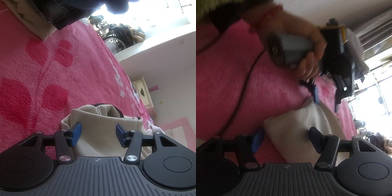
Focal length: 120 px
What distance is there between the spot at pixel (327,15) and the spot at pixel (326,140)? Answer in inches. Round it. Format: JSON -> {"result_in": 58}
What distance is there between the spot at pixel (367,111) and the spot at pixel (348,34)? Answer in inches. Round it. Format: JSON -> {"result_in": 110}
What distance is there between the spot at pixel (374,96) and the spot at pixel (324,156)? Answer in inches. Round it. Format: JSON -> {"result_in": 125}
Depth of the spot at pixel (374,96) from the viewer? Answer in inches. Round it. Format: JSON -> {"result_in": 100}
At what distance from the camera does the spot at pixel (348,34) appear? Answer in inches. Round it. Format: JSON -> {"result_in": 14}
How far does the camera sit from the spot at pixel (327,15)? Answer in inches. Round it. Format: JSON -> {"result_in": 45}
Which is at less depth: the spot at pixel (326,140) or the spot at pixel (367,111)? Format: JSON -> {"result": "spot at pixel (326,140)"}
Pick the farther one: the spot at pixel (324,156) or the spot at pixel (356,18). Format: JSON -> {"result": "spot at pixel (356,18)"}
